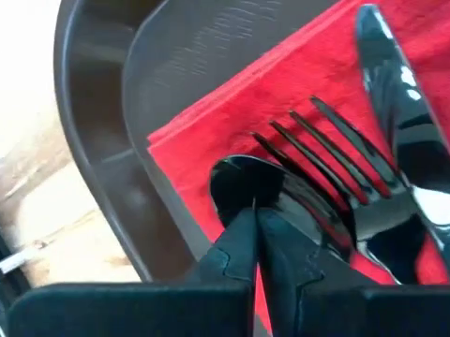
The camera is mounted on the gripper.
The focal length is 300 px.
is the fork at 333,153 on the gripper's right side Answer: yes
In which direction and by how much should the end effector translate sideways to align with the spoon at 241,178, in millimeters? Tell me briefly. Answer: Maybe 7 millimeters to the left.
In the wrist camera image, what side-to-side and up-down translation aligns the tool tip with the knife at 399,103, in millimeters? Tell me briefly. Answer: Shift 34 millimeters to the right and 45 millimeters up.
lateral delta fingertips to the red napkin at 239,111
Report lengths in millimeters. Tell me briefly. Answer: Best guess: 8 millimeters to the left.
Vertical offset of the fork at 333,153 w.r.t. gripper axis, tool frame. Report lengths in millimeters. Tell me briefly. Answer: Should be 28 millimeters up.
